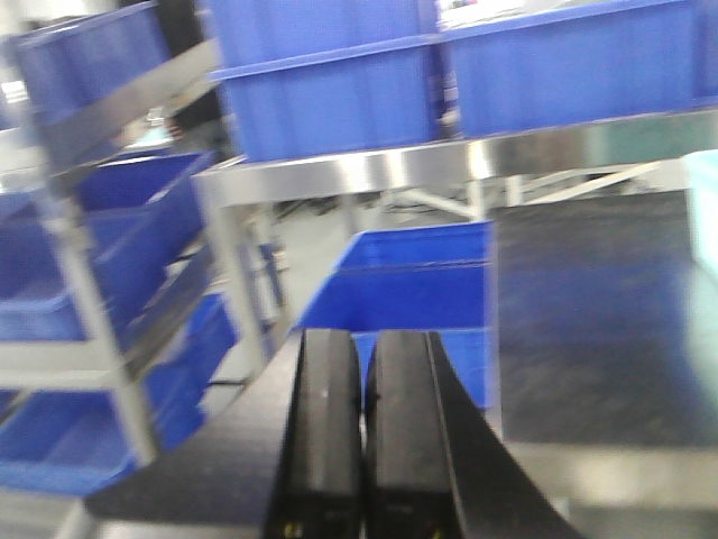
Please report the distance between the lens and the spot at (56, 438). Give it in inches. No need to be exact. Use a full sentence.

The spot at (56, 438) lies at roughly 58 in from the camera.

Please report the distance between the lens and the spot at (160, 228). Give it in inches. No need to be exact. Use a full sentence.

The spot at (160, 228) lies at roughly 52 in from the camera.

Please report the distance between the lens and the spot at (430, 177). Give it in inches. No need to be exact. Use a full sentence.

The spot at (430, 177) lies at roughly 33 in from the camera.

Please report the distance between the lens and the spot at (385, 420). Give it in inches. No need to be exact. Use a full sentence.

The spot at (385, 420) lies at roughly 3 in from the camera.

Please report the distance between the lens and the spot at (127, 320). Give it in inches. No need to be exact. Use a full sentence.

The spot at (127, 320) lies at roughly 44 in from the camera.

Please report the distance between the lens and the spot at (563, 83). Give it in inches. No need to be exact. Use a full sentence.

The spot at (563, 83) lies at roughly 32 in from the camera.

